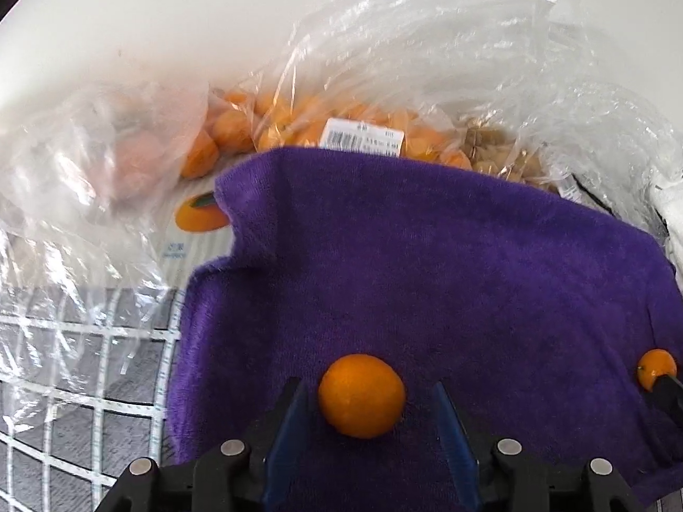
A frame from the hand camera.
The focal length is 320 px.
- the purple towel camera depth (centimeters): 18.5
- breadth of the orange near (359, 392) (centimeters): 3.4
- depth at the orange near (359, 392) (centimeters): 11.5
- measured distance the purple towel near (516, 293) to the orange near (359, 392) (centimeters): 12.4
